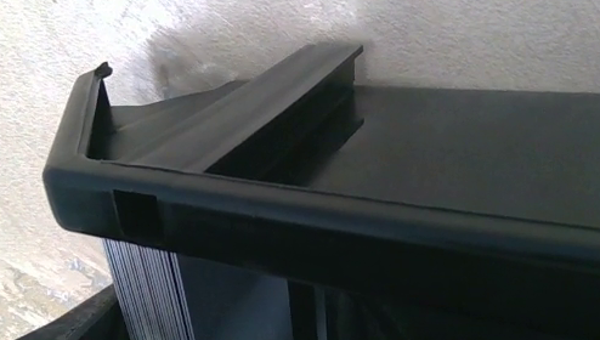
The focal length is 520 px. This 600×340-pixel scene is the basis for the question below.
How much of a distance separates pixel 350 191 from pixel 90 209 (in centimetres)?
4.7

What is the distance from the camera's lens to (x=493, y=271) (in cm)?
7.5

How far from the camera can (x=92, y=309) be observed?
0.352 ft

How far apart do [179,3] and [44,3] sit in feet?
0.129

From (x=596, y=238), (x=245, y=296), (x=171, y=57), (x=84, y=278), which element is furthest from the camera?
(x=84, y=278)

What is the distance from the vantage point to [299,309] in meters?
0.137

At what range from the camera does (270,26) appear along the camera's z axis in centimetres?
13.6

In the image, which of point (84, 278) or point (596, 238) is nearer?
point (596, 238)

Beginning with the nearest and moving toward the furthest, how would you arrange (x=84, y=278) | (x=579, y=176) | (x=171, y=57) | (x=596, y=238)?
(x=596, y=238) < (x=579, y=176) < (x=171, y=57) < (x=84, y=278)

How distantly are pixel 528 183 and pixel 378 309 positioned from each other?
4.2cm

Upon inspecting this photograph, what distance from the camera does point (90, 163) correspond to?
94 millimetres

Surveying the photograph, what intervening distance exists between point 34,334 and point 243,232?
0.046m

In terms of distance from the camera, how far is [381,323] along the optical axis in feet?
0.340

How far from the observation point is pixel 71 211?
0.095m

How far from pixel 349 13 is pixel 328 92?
22 mm

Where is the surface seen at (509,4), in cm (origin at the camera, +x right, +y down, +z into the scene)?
(4.8, -3.8, 12.6)

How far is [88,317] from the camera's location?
10.2cm

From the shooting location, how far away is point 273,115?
10.7cm

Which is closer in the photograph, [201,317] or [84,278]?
[201,317]

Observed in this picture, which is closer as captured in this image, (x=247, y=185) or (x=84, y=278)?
(x=247, y=185)

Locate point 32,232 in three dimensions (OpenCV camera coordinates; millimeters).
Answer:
(-95, 22, 179)

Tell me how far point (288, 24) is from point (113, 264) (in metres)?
0.073

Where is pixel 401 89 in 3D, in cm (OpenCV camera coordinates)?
(2.6, -2.0, 13.7)
